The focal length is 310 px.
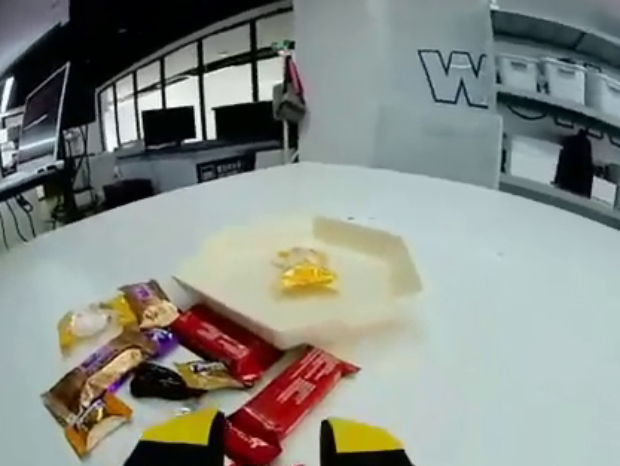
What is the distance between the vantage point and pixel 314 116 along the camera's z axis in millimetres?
2558

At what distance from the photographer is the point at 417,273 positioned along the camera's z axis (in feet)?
0.792

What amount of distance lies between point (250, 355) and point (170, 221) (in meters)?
0.382

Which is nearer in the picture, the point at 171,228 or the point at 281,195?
the point at 171,228

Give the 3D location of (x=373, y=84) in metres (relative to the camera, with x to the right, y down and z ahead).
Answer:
(0.540, -1.204, 2.300)

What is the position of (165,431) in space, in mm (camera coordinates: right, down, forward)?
(-42, 59, 73)

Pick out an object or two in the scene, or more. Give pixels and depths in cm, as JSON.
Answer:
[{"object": "cream hexagonal tray", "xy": [228, 277], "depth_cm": 28.2}, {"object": "purple packet", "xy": [153, 307], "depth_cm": 22.1}, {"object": "long red bar", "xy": [287, 401], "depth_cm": 14.5}]

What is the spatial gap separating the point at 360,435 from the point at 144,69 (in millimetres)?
5542

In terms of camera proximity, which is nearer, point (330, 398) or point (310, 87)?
point (330, 398)

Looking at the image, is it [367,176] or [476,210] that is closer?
[476,210]

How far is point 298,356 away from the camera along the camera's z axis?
180 millimetres

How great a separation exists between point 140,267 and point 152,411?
0.729ft

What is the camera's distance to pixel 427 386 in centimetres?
17.2

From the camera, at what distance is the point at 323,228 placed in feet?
1.208

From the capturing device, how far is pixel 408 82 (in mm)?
2280

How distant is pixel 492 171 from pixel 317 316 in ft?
2.973

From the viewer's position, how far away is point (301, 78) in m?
2.508

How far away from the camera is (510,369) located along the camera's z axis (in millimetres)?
178
